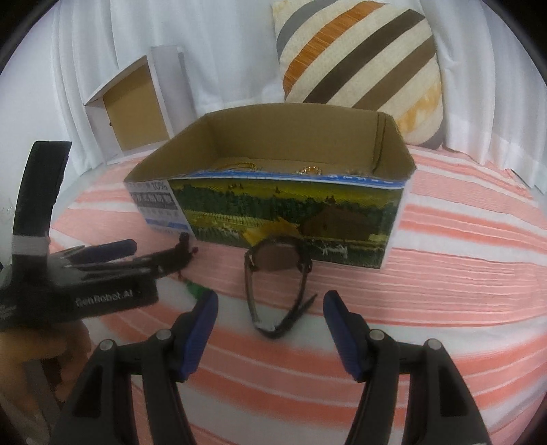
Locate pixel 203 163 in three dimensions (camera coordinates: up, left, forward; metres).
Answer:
(0.124, 0.113, 0.332)

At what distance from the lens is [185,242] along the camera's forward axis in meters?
0.210

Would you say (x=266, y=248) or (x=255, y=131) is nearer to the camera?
(x=266, y=248)

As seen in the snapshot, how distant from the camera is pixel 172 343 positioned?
6.9cm

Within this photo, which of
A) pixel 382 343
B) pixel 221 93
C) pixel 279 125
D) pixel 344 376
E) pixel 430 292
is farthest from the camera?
pixel 221 93

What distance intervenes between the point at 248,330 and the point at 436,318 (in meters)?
0.151

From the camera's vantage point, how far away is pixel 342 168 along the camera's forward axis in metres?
0.291

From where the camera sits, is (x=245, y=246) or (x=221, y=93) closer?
(x=245, y=246)

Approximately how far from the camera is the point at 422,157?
0.318 metres

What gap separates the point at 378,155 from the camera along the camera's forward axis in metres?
0.253

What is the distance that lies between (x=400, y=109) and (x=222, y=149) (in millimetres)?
372

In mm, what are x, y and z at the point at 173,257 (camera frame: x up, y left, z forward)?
(-16, 73, 146)

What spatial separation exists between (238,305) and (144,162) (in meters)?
0.214

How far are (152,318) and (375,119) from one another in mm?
351

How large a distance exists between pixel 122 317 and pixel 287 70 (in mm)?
520

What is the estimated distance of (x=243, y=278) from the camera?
0.179m

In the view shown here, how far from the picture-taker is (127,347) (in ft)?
0.211

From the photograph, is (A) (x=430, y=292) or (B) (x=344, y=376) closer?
(B) (x=344, y=376)

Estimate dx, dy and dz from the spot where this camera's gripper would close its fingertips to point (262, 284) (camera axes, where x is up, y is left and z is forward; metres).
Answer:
(-0.004, 0.007, 0.042)

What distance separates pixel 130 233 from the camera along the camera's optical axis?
0.830 feet

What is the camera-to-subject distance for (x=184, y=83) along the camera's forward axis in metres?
0.449

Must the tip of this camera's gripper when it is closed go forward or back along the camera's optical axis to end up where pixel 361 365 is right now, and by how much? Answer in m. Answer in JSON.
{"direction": "back", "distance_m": 0.067}

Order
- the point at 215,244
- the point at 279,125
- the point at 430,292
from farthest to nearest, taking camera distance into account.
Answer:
the point at 279,125
the point at 215,244
the point at 430,292

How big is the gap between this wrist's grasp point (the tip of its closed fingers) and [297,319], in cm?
3.4

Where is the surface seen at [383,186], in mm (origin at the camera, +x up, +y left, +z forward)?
(30, -67, 111)

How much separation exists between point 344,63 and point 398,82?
0.117 m

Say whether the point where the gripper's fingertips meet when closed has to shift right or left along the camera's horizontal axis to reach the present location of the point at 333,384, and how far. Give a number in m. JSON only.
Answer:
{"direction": "right", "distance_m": 0.039}
